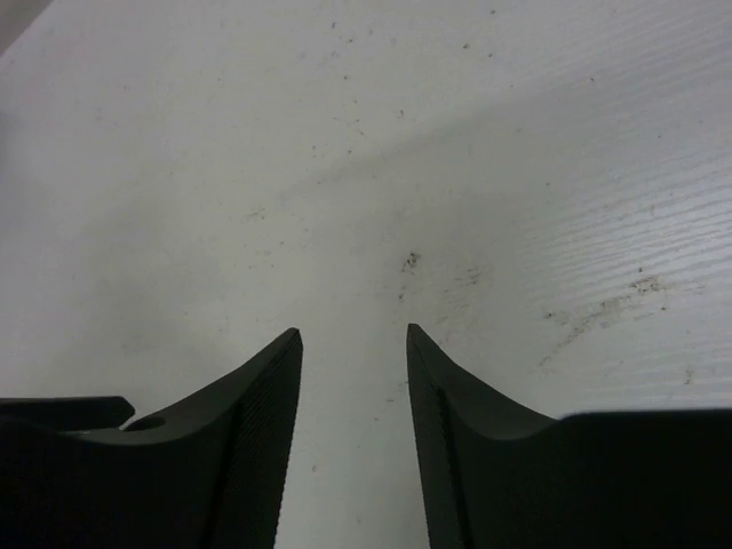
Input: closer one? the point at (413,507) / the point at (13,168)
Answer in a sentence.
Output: When the point at (413,507) and the point at (13,168) are compared by distance to the camera, the closer is the point at (413,507).
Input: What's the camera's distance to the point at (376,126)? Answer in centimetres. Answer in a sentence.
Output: From where the picture was taken, the point at (376,126) is about 24.1 cm away.
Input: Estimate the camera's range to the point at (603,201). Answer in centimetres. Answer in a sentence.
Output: The point at (603,201) has a depth from the camera of 17.6 cm.
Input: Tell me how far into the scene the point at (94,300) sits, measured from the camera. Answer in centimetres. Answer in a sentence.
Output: The point at (94,300) sits 36.9 cm from the camera.
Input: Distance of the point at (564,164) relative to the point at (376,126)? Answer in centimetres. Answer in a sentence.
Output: Between the point at (376,126) and the point at (564,164), the distance is 10.1 cm.
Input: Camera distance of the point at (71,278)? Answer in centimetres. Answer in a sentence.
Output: In this image, the depth of the point at (71,278) is roughly 39.6 cm.
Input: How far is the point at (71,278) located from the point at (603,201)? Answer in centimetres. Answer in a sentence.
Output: The 3D distance between the point at (71,278) and the point at (603,201) comes to 42.0 cm.
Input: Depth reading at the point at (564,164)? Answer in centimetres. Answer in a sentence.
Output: The point at (564,164) is at a depth of 18.6 cm.
